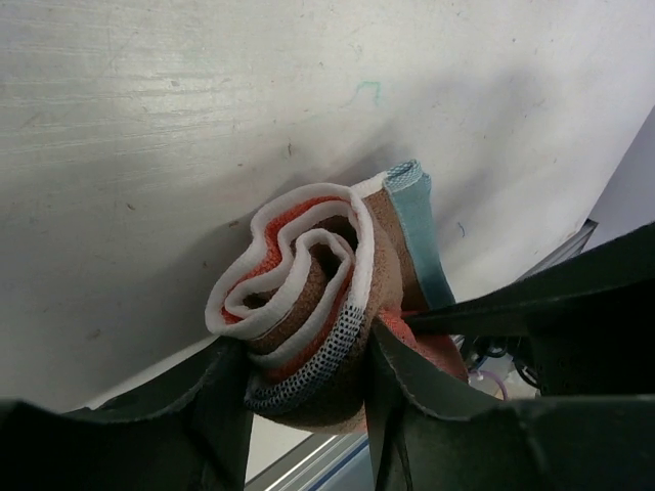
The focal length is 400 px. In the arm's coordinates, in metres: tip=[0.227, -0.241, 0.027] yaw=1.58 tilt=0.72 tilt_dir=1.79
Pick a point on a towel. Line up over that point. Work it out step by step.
Towel: at (340, 258)
Where the gripper would land: (282, 287)
Offset right in the image ≈ 0.002 m
Offset up in the image ≈ 0.034 m
Image right, in the arm's axes = (cos(yaw), sin(yaw)) = (cos(1.58), sin(1.58)) = (-0.009, 1.000)
Image up, in the arm's axes = (-sin(yaw), cos(yaw)) = (-1.000, -0.009)
Move = offset right * image right + offset up * image up = 0.002 * (-0.009, 1.000) + 0.034 * (-1.000, -0.009) = (-0.034, 0.002) m
New position = tip + move = (0.227, -0.241) + (-0.034, 0.002) = (0.193, -0.239) m
Distance to move = sqrt((-0.034)^2 + 0.002^2) = 0.034 m
Already lined up (within 0.02 m)? 0.034 >= 0.02, so no
